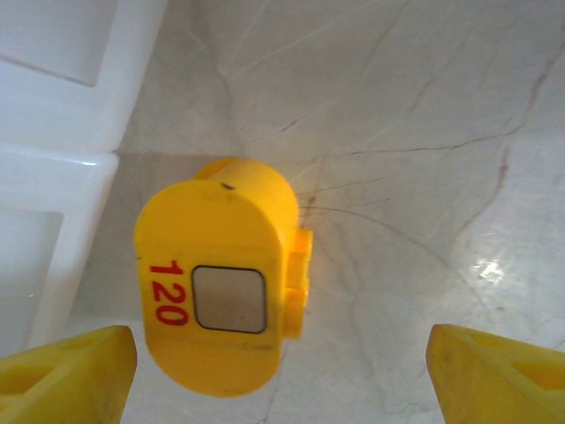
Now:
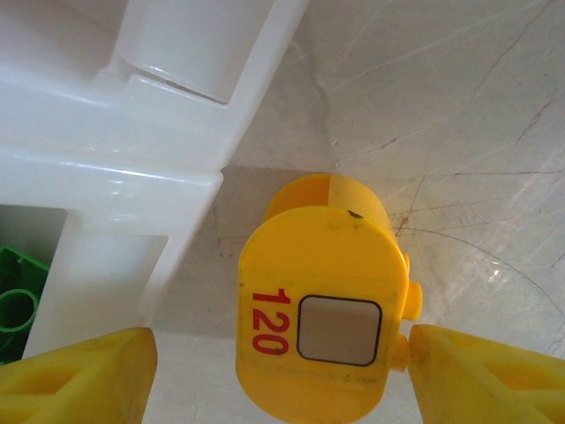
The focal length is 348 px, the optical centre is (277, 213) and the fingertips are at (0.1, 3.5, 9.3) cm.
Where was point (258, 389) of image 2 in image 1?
[167, 361]
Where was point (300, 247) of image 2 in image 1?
[183, 220]
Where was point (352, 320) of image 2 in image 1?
[239, 288]
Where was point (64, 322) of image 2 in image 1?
out of view
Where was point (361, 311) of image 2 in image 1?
[246, 279]
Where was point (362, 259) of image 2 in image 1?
[238, 228]
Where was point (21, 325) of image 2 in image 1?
out of view
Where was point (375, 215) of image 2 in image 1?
[258, 189]
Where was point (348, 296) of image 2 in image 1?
[233, 265]
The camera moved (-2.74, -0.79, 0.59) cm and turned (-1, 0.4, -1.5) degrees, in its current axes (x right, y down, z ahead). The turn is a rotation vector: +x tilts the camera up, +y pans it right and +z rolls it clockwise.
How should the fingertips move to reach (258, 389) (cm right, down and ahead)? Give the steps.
In image 1: (167, 361)
Lens distortion: small
Corrected for the turn = (167, 361) rotated by (1, -0.4, 1.5) degrees = (161, 351)
Disparity in x = 161 - 258 = -97 px
Pixels from centre = 161 - 277 = -116 px
Depth = (focal length · move right - pixels from centre · move ahead) / disparity = (348 · (-2.74) - (-116) · 0.59) / (-97) = (-953.52 - (-68.44)) / (-97) = -885.08 / (-97) = 9.1 cm
Right of the camera = (x - centre x) · depth / focal length = (258 - 277) · 9.1 / 348 = -0.5 cm
Down from the camera = (y - centre y) · depth / focal length = (389 - 213) · 9.1 / 348 = 4.6 cm
Offset = (right, down, depth) - fingertips = (-0.5, 4.6, 9.1) - (0.1, 3.5, 9.3) = (-0.6, 1.1, -0.2) cm
Between the fingers? yes
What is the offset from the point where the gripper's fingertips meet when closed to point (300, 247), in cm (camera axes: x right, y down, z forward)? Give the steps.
In image 1: (183, 220)
Lens distortion: small
Corrected for the turn = (183, 220) rotated by (1, -0.4, 1.5) degrees = (180, 211)
Disparity in x = 180 - 300 = -120 px
Pixels from centre = 180 - 277 = -97 px
Depth = (focal length · move right - pixels from centre · move ahead) / disparity = (348 · (-2.74) - (-97) · 0.59) / (-120) = (-953.52 - (-57.23)) / (-120) = -896.29 / (-120) = 7.5 cm
Right of the camera = (x - centre x) · depth / focal length = (300 - 277) · 7.5 / 348 = 0.5 cm
Down from the camera = (y - centre y) · depth / focal length = (247 - 213) · 7.5 / 348 = 0.7 cm
Offset = (right, down, depth) - fingertips = (0.5, 0.7, 7.5) - (0.1, 3.5, 9.3) = (0.4, -2.8, -1.8) cm
Between the fingers? no
